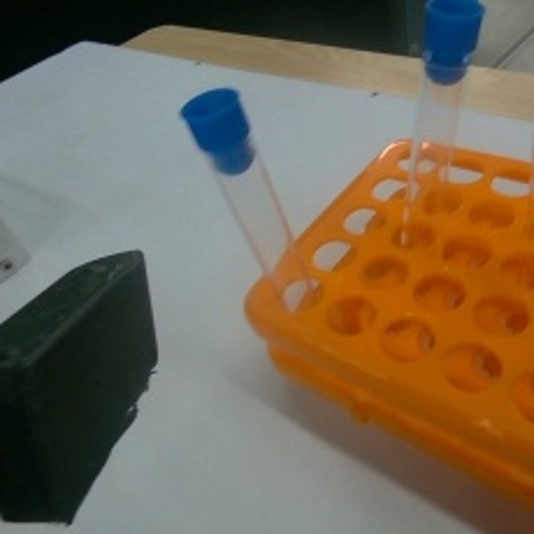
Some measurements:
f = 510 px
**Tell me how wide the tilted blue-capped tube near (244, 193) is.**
Roughly 1.5 cm.

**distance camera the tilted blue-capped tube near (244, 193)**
Roughly 15.0 cm.

